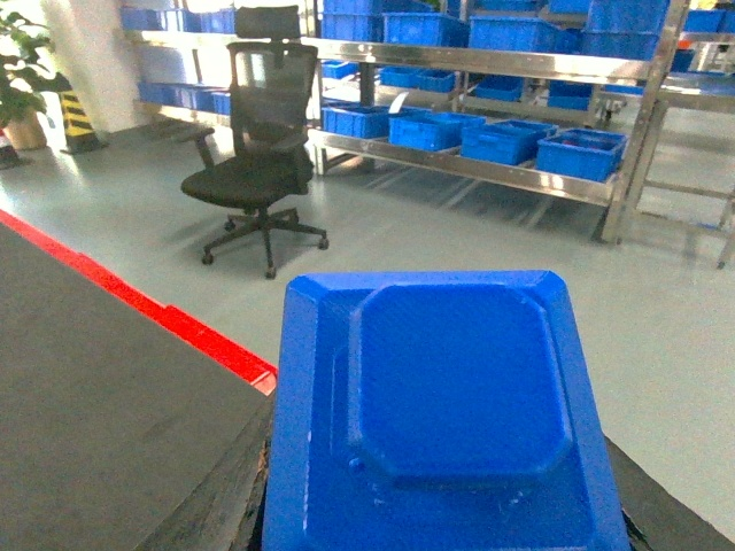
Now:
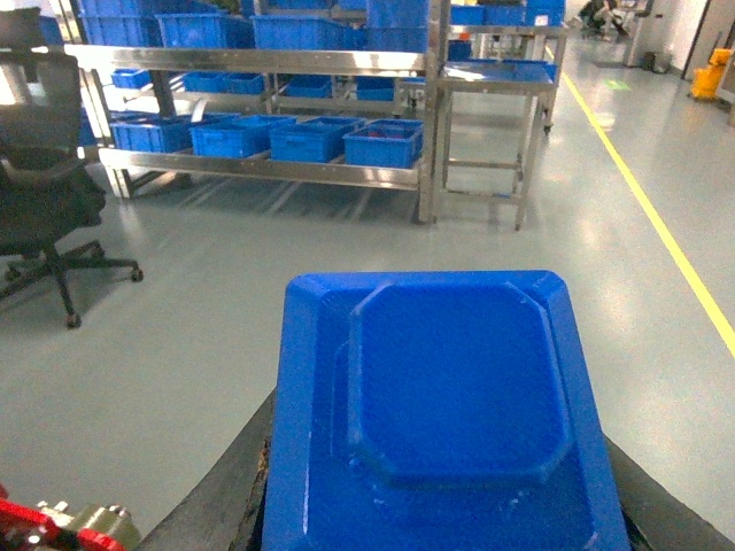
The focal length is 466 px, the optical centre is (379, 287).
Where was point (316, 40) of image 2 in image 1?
[530, 43]
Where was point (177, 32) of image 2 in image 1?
[399, 29]
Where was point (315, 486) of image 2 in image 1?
on the gripper
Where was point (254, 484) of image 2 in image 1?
on the gripper
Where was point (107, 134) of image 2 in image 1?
[317, 117]
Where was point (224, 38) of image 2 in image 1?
[440, 37]
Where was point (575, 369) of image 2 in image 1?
on the gripper
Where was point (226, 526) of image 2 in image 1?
on the gripper
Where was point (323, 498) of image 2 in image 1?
on the gripper
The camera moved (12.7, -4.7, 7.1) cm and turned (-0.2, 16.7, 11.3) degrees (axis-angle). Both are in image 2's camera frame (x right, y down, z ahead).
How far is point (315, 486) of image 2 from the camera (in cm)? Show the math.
Same point in image 1: it moves with the camera, so can't triangulate
Depth ~ 6.1 cm
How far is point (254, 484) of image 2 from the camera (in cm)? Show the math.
Same point in image 1: it moves with the camera, so can't triangulate
Depth ~ 6.4 cm
